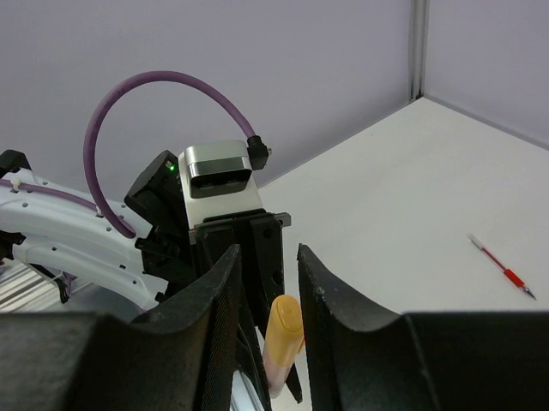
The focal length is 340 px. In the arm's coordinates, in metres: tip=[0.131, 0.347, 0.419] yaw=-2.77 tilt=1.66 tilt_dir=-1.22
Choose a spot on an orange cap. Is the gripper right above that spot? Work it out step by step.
Orange cap: at (285, 327)
Where the gripper would land: below the image
Error right in the image ~ -0.001 m
Error up in the image ~ -0.018 m (measured in the arm's xy plane; from this camera angle, the point appears above the landing spot)
Image right, in the arm's axes = (cos(yaw), sin(yaw)) = (cos(-2.77), sin(-2.77)) = (-0.932, -0.363)
Image up, in the arm's axes = (-sin(yaw), cos(yaw)) = (0.363, -0.932)
Move = error right * image right + error up * image up = -0.001 * (-0.932, -0.363) + (-0.018) * (0.363, -0.932) = (-0.006, 0.017) m
Goal = tip + move = (0.131, 0.347) + (-0.006, 0.017) = (0.125, 0.364) m
Distance to move = sqrt((-0.006)**2 + 0.017**2) = 0.018 m
Lined up (within 0.02 m)? 0.018 < 0.02, so yes
